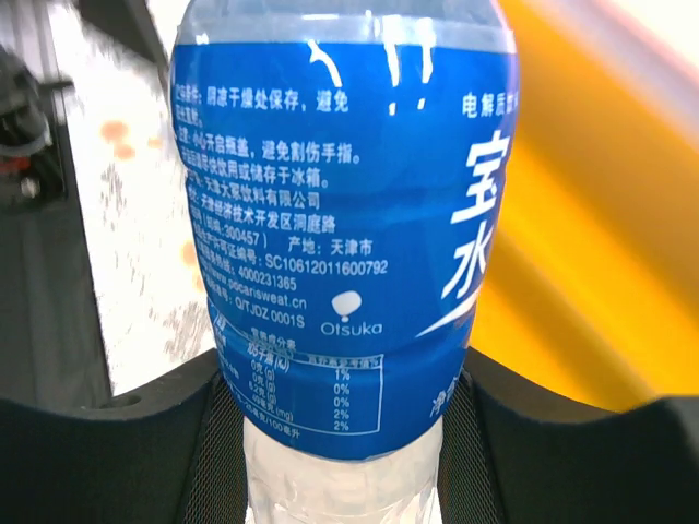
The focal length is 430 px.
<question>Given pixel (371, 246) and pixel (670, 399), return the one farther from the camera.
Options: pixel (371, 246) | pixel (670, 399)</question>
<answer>pixel (371, 246)</answer>
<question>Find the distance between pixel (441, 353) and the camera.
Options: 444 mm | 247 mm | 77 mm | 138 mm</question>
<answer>77 mm</answer>
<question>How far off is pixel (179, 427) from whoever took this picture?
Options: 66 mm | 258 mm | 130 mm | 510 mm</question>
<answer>66 mm</answer>
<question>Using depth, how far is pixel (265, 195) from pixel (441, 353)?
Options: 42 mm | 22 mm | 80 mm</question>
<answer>42 mm</answer>
